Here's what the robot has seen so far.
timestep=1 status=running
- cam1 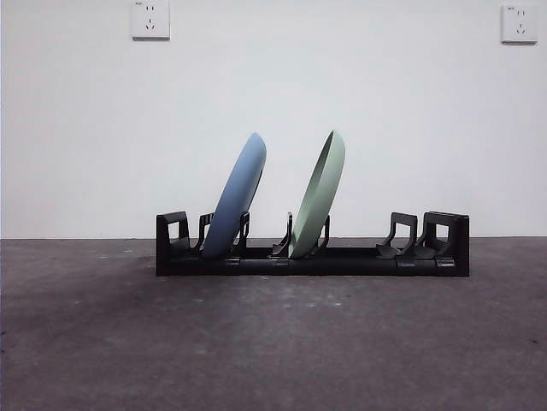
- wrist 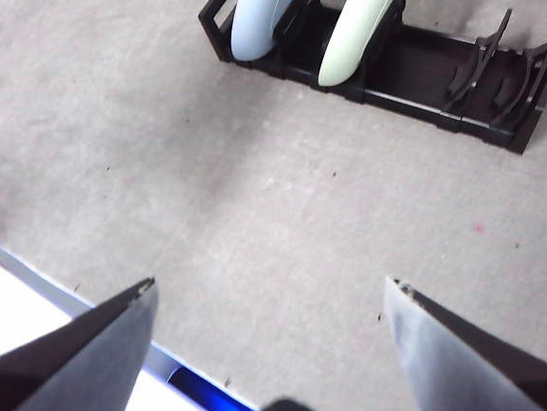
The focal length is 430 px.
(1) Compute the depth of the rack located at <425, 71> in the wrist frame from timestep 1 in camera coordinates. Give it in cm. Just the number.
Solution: 50.7
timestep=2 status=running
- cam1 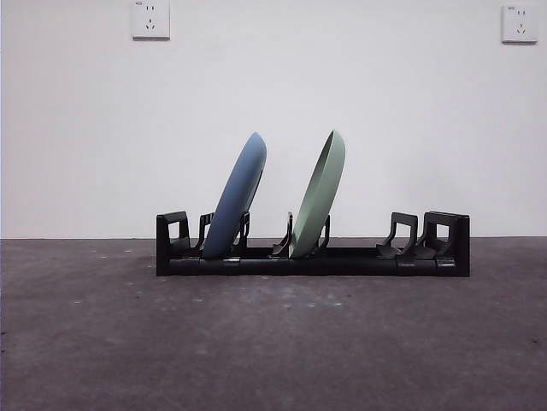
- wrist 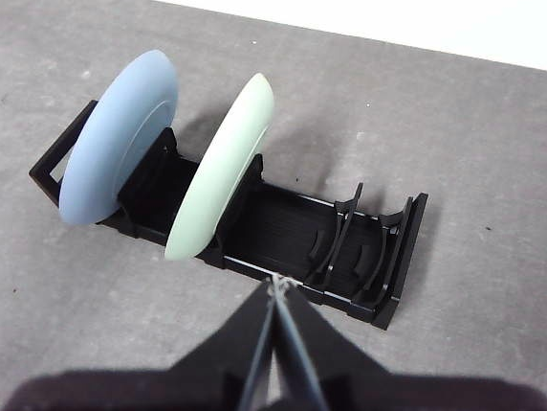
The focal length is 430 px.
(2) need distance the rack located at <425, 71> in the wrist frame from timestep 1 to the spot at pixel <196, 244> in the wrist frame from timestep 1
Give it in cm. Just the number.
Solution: 33.5
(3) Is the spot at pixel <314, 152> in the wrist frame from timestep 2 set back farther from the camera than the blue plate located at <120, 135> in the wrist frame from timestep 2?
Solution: yes
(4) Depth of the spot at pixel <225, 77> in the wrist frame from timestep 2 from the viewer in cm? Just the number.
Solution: 64.0
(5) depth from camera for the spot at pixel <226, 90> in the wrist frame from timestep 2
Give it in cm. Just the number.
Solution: 62.5
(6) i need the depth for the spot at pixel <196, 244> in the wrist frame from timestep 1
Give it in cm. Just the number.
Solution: 49.9
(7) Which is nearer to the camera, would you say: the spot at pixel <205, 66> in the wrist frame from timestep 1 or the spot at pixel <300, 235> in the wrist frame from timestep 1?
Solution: spot at pixel <300, 235> in the wrist frame from timestep 1
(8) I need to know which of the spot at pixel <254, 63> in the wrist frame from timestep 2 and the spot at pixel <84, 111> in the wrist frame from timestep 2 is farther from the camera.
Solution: spot at pixel <254, 63> in the wrist frame from timestep 2
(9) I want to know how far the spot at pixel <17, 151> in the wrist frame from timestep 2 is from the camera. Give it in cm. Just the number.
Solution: 58.6
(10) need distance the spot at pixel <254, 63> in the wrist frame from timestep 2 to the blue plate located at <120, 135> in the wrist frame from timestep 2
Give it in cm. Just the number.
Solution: 33.1
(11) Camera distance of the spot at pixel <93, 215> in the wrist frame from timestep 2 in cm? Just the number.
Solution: 43.0
